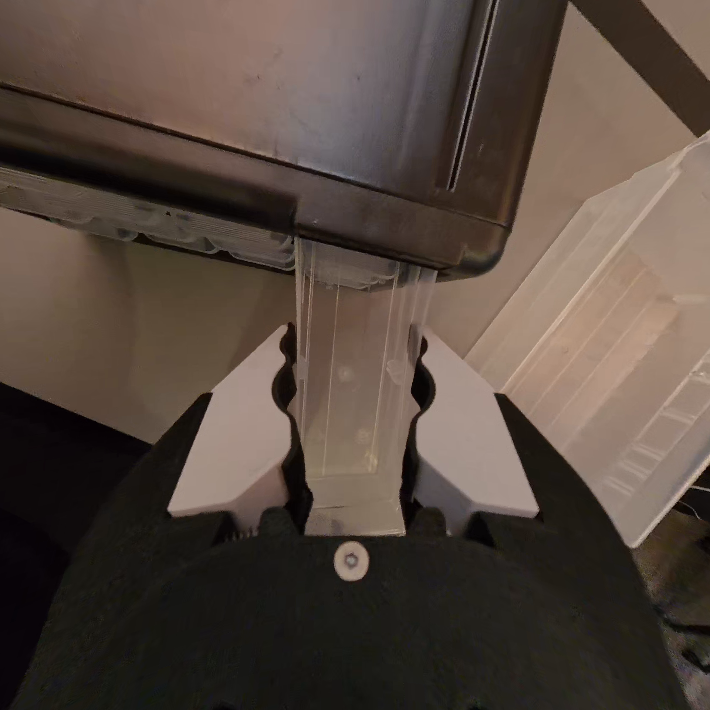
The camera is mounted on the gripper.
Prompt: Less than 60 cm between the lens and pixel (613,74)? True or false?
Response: true

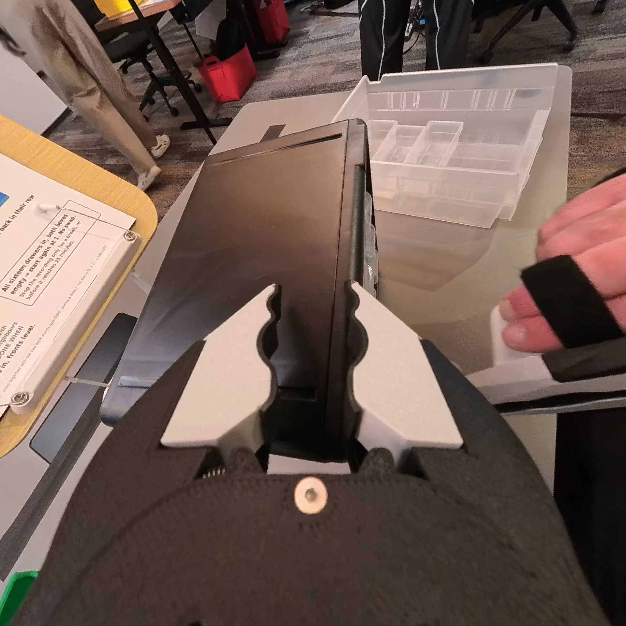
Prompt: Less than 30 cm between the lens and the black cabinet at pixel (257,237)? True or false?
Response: true

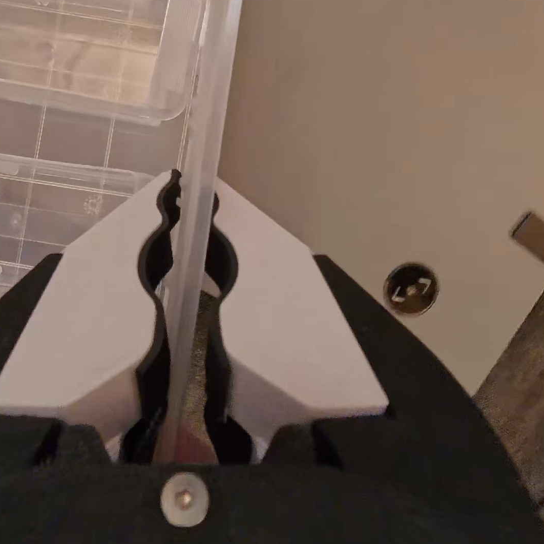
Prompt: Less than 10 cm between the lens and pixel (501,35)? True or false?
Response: false

